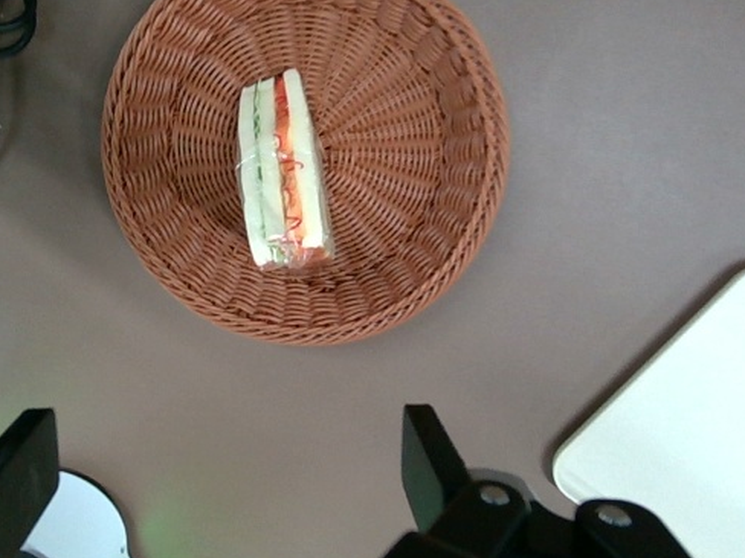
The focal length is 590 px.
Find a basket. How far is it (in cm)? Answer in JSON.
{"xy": [402, 86], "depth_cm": 44.6}
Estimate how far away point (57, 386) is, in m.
0.555
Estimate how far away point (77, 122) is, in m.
0.492
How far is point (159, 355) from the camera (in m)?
0.538
